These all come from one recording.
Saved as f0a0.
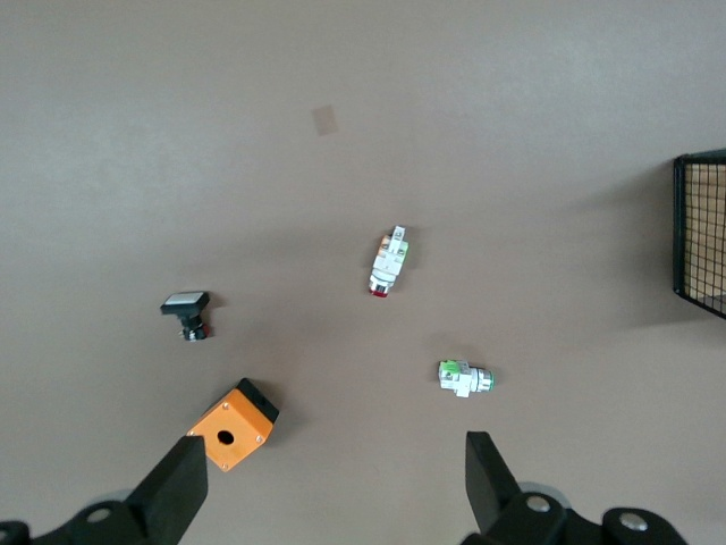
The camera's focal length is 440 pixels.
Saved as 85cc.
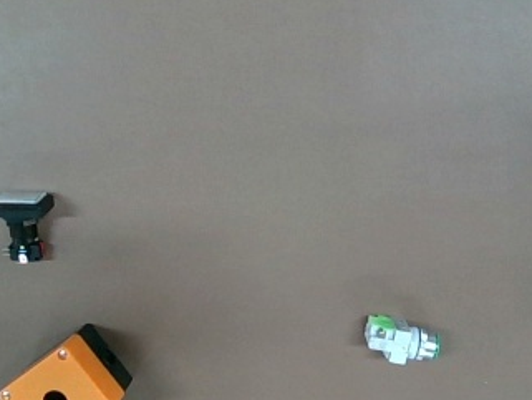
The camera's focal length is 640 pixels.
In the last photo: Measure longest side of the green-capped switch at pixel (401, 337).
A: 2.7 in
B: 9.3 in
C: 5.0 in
A: 2.7 in
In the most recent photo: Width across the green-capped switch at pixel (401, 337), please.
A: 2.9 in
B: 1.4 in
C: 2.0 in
B: 1.4 in
